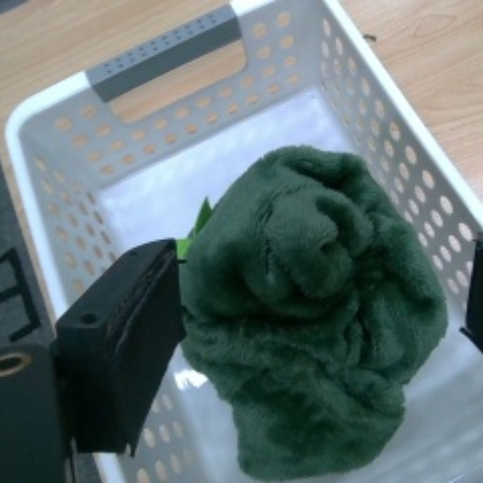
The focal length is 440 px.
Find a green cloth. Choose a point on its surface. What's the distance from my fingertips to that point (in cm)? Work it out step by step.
Where the fingertips would meet: pixel (317, 270), depth ~ 11.4 cm
Green cloth: pixel (312, 302), depth ~ 15.8 cm
Ahead = object depth - fingertip depth = 15.8 - 11.4 = 4.4 cm
Right of the fingertips ~ 0.2 cm
Down from the fingertips ~ 1.5 cm
Total distance = sqrt(ahead**2 + right**2 + down**2) = sqrt(4.4**2 + 0.2**2 + 1.5**2) = 4.7 cm
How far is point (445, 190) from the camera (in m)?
0.182
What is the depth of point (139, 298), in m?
0.077
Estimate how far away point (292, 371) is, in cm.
17.3
